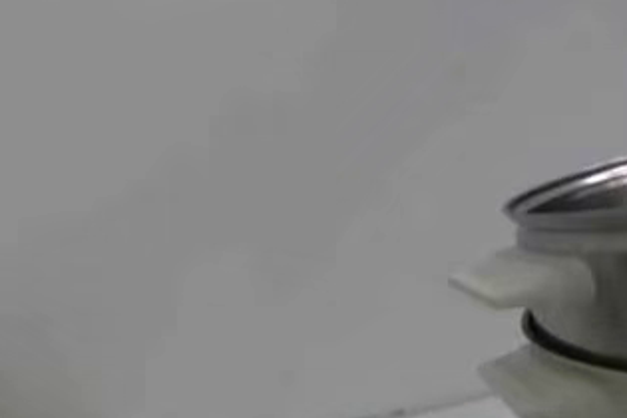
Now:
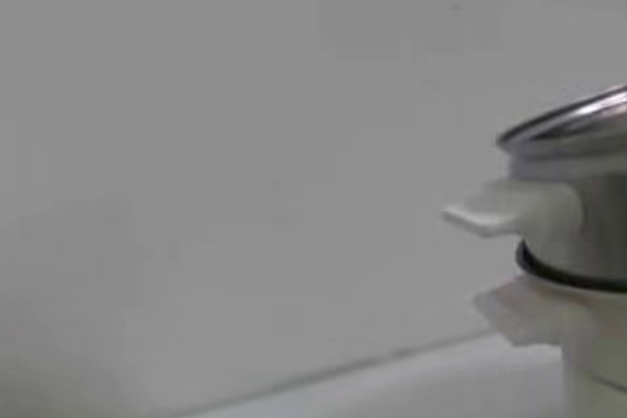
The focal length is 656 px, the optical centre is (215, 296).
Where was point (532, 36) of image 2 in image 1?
[534, 103]
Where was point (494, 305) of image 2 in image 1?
[499, 376]
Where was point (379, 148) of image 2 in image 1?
[380, 205]
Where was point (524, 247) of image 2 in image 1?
[530, 317]
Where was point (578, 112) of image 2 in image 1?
[584, 181]
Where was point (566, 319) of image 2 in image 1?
[574, 396]
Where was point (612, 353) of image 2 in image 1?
out of view
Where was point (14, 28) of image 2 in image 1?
[21, 71]
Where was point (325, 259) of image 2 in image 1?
[322, 314]
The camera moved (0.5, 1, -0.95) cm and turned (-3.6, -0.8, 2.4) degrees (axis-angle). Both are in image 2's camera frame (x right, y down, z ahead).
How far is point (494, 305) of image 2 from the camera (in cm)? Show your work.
Match in image 1: (499, 376)
Lens distortion: small
Without the rotation = (499, 376) rotated by (3.6, 0.8, -2.4) degrees = (511, 323)
Shift in y = 323 - 305 = 18 px
Pixels from centre = 323 - 296 = 27 px
Depth = (focal length * move down - pixels from centre * move ahead) / shift = (656 * 1 - 27 * (-0.95)) / 18 = (656 - (-25.65)) / 18 = 681.65 / 18 = 37.9 cm
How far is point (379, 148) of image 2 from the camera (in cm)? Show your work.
Match in image 1: (380, 205)
Lens distortion: small
Without the rotation = (380, 205) rotated by (3.6, 0.8, -2.4) degrees = (387, 155)
Shift in x = 387 - 379 = 8 px, too small to triangulate
Estimated depth ≈ 66.1 cm
